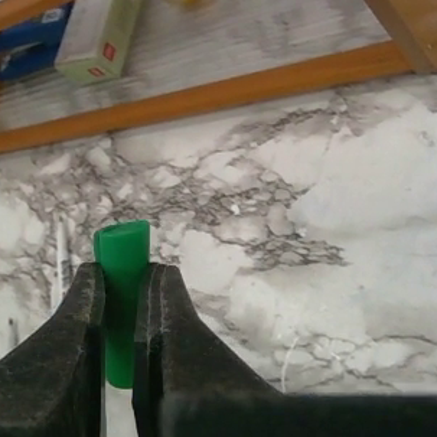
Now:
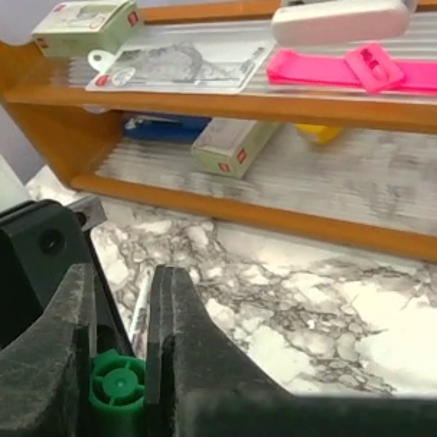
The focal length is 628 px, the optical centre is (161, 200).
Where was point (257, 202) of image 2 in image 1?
[146, 95]
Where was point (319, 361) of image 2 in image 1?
[254, 247]
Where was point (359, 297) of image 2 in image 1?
[277, 158]
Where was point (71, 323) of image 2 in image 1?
on the gripper
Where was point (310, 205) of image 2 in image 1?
[200, 75]
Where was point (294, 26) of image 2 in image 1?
out of view
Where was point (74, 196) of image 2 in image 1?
out of view
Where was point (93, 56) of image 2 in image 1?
out of view
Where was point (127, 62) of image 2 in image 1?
out of view
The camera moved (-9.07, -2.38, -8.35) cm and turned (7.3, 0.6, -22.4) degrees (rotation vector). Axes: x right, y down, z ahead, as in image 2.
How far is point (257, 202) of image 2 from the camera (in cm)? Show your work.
Match in image 1: (146, 95)
Lens distortion: small
Without the rotation = (146, 95) rotated by (-7.3, -0.6, 22.4) degrees = (165, 175)
Parallax in x = 165 − 257 = -92 px
Pixels from centre = 165 − 161 = 4 px
Depth = (focal length × move right − pixels from centre × move ahead) / parallax = (628 × (-9.07) − 4 × (-8.35)) / (-92) = (-5695.96 − (-33.4)) / (-92) = -5662.56 / (-92) = 61.5 cm
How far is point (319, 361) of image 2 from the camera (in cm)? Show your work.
Match in image 1: (254, 247)
Lens distortion: small
Without the rotation = (254, 247) rotated by (-7.3, -0.6, 22.4) degrees = (208, 358)
Parallax in x = 208 − 319 = -111 px
Pixels from centre = 208 − 161 = 47 px
Depth = (focal length × move right − pixels from centre × move ahead) / parallax = (628 × (-9.07) − 47 × (-8.35)) / (-111) = (-5695.96 − (-392.45)) / (-111) = -5303.51 / (-111) = 47.8 cm
